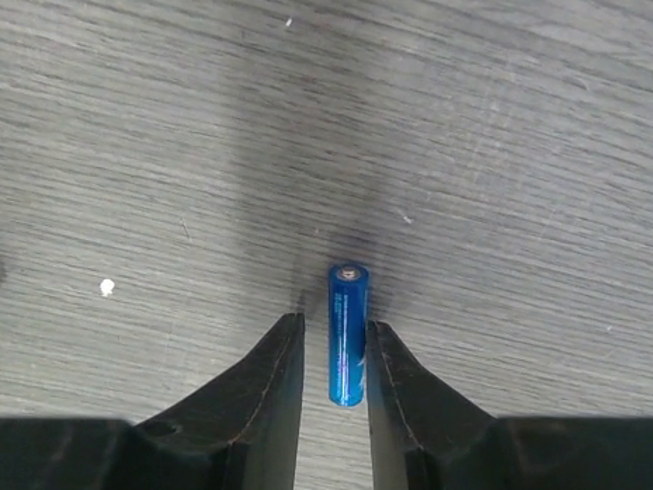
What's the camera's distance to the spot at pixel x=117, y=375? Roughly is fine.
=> 17 cm
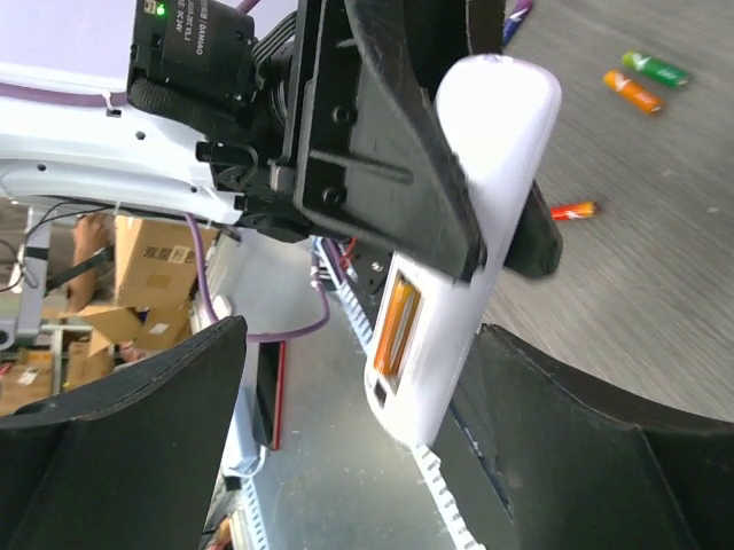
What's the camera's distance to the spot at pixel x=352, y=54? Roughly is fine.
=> 16 cm
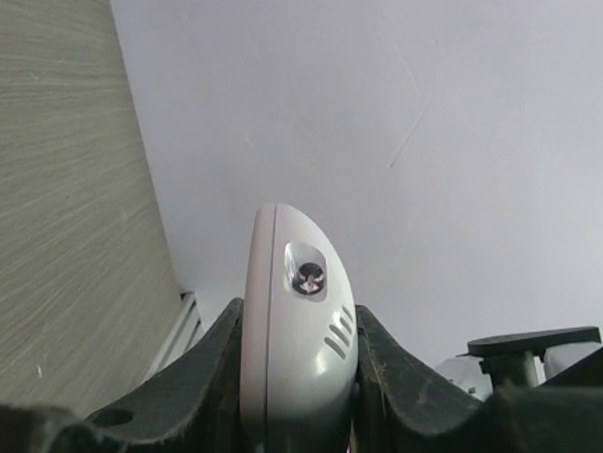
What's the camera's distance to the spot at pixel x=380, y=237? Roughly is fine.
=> 75 cm
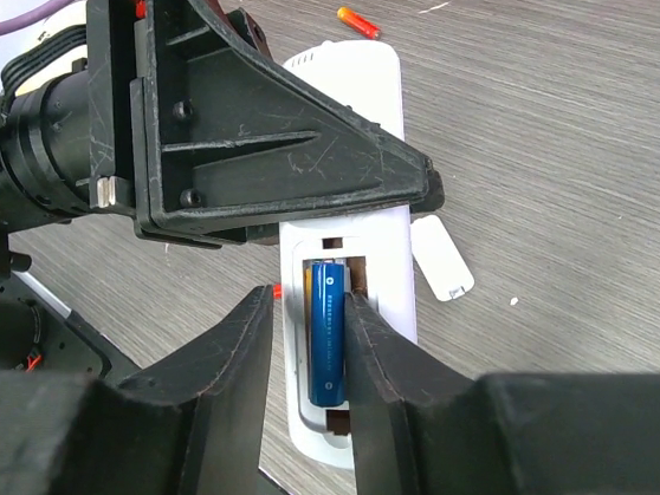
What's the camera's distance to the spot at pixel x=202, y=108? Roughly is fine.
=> 15 cm
